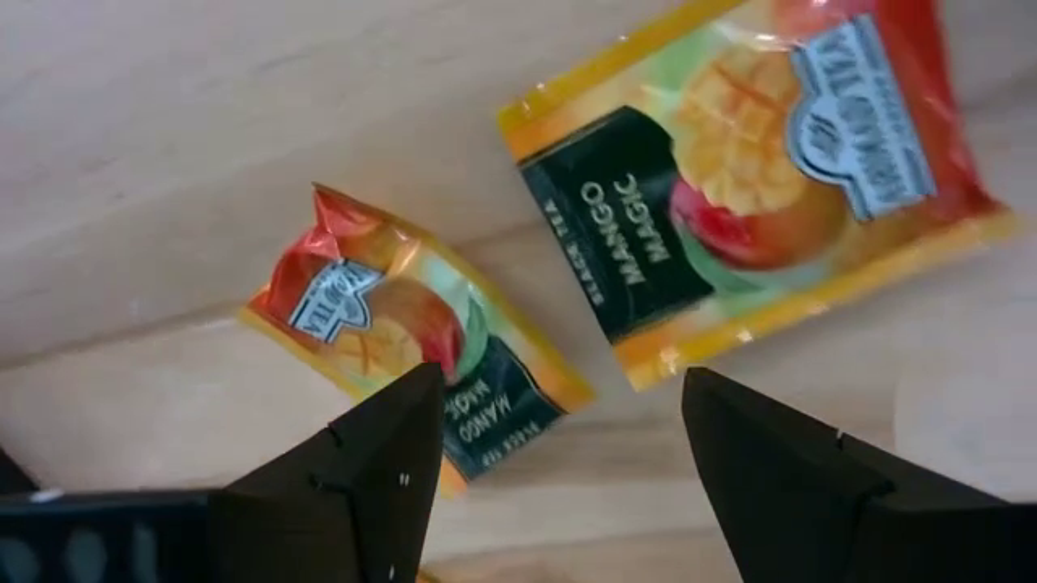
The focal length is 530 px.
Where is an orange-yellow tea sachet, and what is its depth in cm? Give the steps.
Position in the image: (376, 305)
Endpoints: (297, 241), (528, 440)
Apparent size = √((528 − 297)² + (440 − 241)²) = 305 px
True size ≈ 7.2 cm
Distance from the camera = focal length × true size / apparent size = 530 × 7.2 / 305 = 12.5 cm
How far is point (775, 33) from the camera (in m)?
0.090
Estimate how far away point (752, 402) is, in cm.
8.7
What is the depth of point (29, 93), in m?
0.121
